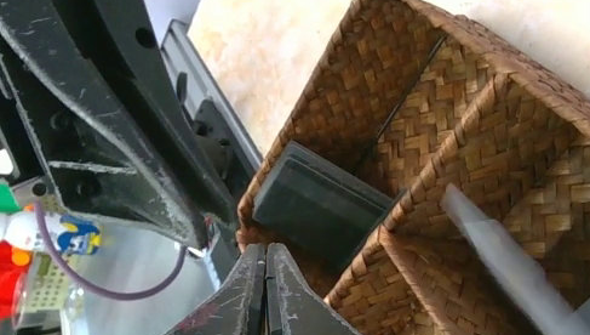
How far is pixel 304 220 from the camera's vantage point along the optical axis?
1.159 ft

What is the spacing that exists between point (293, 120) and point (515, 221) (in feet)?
0.461

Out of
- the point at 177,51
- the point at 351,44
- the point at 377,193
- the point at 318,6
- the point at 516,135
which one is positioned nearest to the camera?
the point at 516,135

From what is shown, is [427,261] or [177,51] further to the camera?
[177,51]

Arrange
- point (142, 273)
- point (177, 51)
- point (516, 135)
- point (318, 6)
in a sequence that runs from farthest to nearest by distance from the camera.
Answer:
point (177, 51)
point (142, 273)
point (318, 6)
point (516, 135)

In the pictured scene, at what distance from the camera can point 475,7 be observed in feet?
1.073

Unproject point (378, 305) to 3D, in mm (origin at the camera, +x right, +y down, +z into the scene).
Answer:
(46, 77, 292)

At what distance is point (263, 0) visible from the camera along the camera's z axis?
1.802 feet

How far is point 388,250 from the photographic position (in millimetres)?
244

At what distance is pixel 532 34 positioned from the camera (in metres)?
0.293

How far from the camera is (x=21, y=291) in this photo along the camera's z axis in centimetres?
86.0

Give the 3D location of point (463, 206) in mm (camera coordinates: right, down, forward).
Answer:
(81, 19, 255)

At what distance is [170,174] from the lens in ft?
0.588

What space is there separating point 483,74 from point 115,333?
0.617 meters

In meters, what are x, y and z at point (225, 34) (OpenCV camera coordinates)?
(-0.080, -0.153, 0.608)

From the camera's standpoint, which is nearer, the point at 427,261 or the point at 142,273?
the point at 427,261

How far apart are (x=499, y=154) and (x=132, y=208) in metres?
0.167

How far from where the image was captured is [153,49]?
0.202 m

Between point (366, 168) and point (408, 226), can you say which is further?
point (366, 168)

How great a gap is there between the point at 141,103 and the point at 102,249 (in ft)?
2.302

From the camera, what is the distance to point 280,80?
49.6cm

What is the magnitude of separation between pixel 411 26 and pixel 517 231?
13.5cm

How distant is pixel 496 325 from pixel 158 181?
6.34 inches
